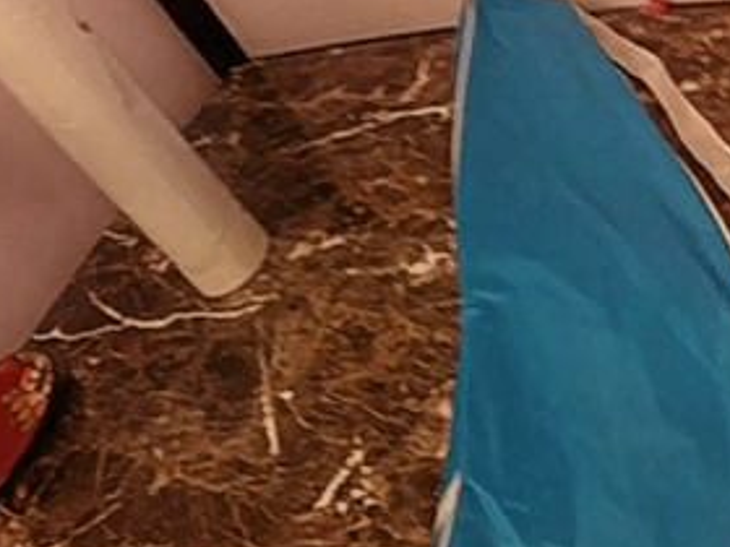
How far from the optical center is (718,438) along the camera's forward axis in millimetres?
335

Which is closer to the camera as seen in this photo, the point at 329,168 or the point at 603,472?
the point at 603,472

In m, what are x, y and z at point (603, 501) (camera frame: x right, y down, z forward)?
(0.097, 0.093, 0.348)

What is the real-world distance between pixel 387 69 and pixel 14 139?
1.172 ft

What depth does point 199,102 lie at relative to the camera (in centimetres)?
95.2

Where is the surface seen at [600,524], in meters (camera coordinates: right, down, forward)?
(0.095, 0.101, 0.343)

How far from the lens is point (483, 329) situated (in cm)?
42.1

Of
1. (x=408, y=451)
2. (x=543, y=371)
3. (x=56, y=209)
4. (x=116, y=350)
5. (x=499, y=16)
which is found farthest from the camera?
(x=56, y=209)

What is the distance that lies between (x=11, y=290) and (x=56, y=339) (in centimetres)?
10.9

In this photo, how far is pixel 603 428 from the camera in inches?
14.41

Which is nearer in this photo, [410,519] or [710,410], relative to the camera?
[710,410]

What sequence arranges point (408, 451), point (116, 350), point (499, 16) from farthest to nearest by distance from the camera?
point (116, 350) > point (499, 16) > point (408, 451)

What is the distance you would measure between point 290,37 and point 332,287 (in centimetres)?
40.7

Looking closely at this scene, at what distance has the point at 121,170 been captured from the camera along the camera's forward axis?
1.824 ft

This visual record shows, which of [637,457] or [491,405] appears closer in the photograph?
[637,457]

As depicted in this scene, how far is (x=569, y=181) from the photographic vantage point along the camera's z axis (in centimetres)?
45.9

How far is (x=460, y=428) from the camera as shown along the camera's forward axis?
0.402 meters

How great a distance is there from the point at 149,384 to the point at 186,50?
45.6 centimetres

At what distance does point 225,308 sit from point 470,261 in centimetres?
22.9

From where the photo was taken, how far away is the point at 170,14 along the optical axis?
2.986 ft

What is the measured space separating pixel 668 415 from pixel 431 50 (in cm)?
43.7

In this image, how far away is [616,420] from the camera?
36.4cm

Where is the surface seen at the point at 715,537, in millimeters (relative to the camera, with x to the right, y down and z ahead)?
(133, 100, 311)
